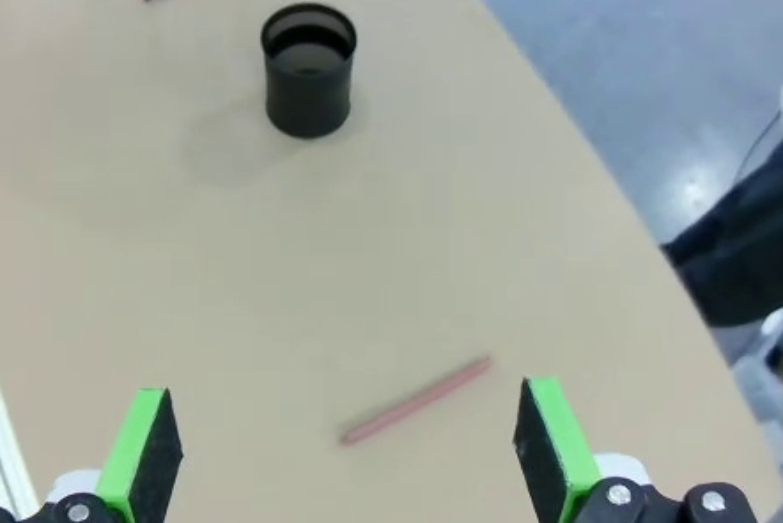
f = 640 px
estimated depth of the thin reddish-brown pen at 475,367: 0.52 m
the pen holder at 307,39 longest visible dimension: 0.12 m
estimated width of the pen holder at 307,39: 0.07 m
